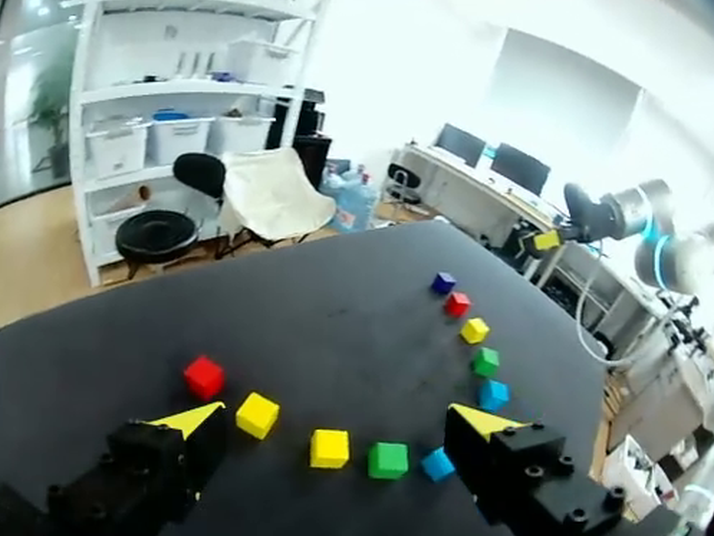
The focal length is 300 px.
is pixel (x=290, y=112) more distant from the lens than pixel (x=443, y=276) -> Yes
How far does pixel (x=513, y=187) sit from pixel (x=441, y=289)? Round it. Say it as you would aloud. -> Nine feet
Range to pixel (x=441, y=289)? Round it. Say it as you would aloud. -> Two feet
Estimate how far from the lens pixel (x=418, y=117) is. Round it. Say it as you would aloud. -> Ten feet
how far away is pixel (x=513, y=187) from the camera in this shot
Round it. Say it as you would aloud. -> Nine feet
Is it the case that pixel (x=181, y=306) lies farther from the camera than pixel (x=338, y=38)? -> No
